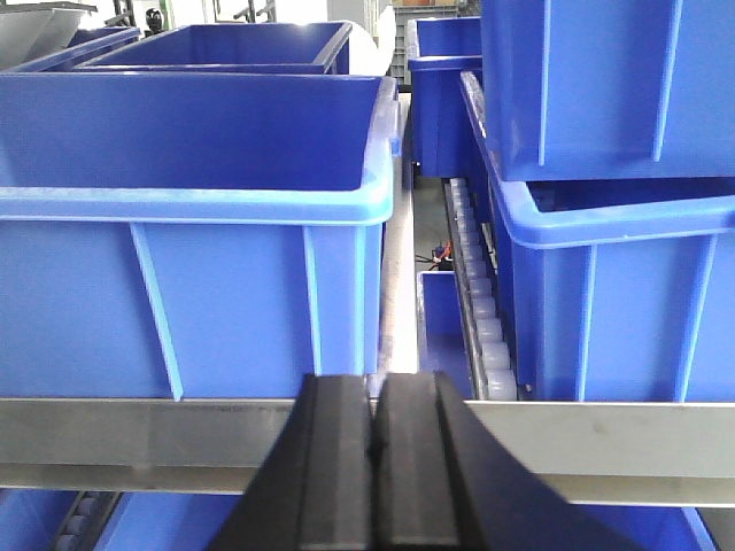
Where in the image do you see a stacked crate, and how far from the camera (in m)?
620,82, 0.310 metres

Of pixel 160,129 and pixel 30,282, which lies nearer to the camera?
Pixel 30,282

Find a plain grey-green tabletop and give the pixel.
No plain grey-green tabletop visible

